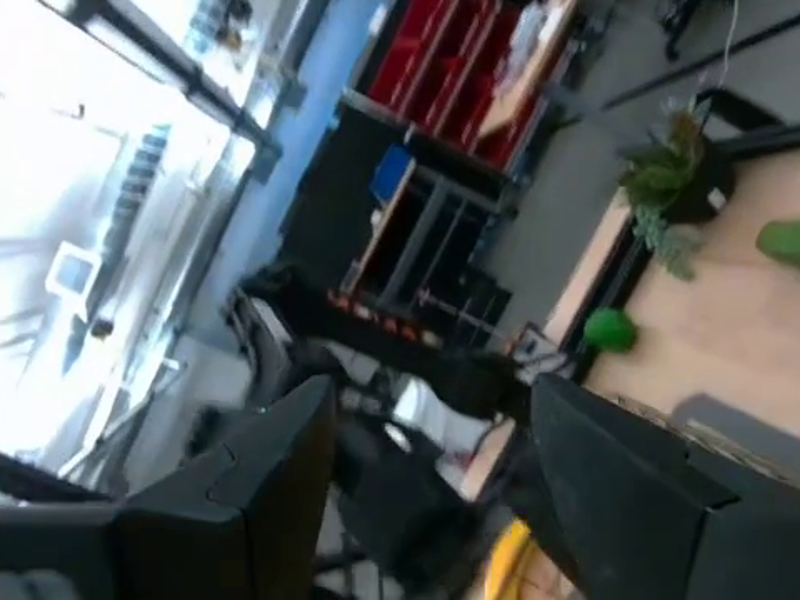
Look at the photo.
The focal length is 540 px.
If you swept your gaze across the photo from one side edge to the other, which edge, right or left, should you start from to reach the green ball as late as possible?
left
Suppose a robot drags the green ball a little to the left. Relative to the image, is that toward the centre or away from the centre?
toward the centre
